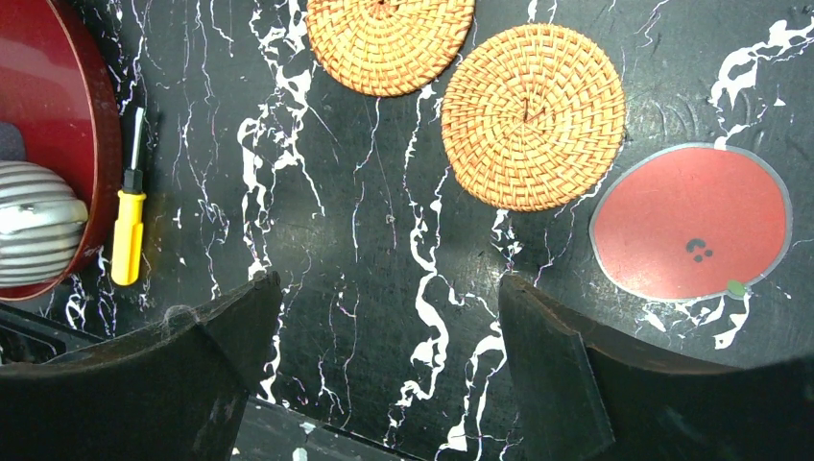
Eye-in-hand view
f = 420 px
Q: In image terms, is the wooden coaster seen at 533,110 left of the end effector?
A: no
Q: If you want to line up with the yellow-handled screwdriver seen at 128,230, is it a left or a right move?
A: left
Q: How far is the yellow-handled screwdriver from where the picture was taken?
A: 33.3 cm
Q: Along the gripper's pointing direction, would the wooden coaster seen at 533,110 lie beyond a 20 cm advance?
A: no
